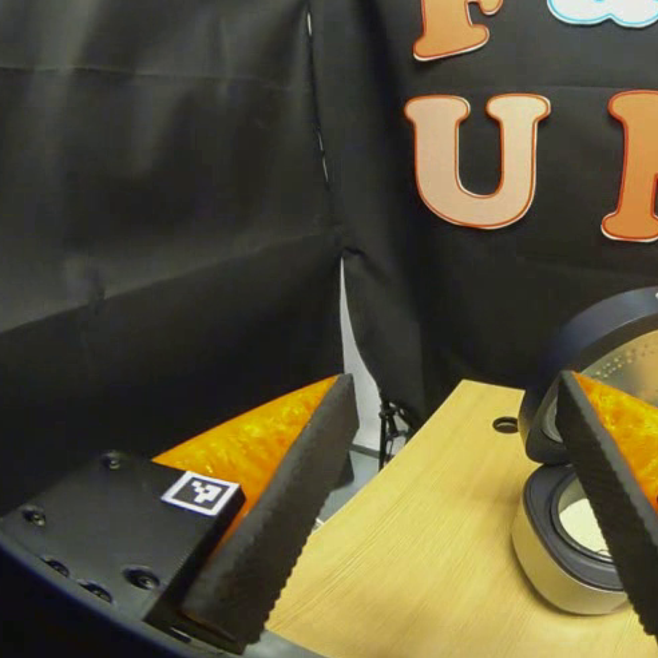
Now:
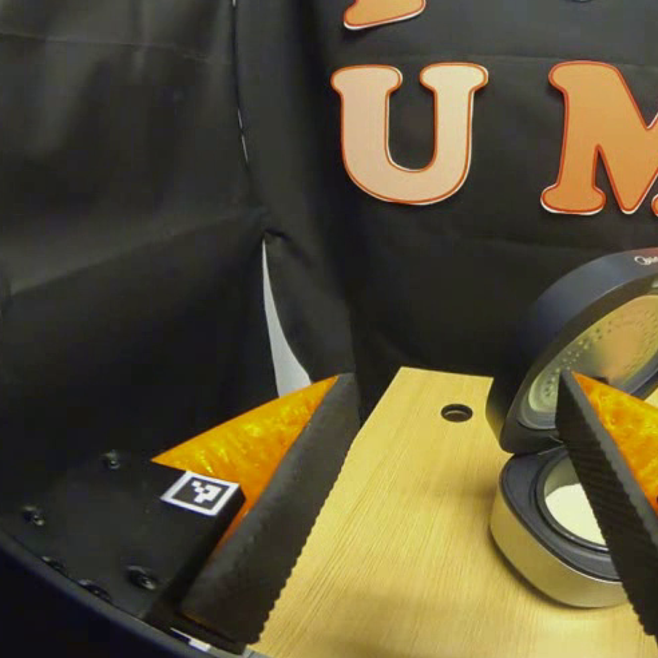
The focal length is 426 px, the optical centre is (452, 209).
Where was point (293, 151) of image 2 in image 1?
[371, 175]
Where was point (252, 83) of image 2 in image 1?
[331, 110]
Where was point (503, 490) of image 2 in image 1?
[525, 497]
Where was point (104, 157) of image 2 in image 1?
[191, 180]
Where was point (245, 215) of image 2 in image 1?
[325, 234]
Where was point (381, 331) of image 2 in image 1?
[449, 345]
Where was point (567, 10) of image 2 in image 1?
[625, 38]
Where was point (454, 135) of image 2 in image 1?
[519, 164]
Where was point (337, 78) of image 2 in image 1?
[410, 107]
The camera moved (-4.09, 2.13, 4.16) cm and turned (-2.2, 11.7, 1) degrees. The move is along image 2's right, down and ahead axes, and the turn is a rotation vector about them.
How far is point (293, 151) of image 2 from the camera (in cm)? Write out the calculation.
Match in image 1: (371, 175)
Lens distortion: too large to triangulate
Depth by eye ≈ 91.0 cm
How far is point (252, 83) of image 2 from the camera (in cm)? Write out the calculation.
Match in image 1: (331, 110)
Lens distortion: too large to triangulate
Depth by eye ≈ 86.6 cm
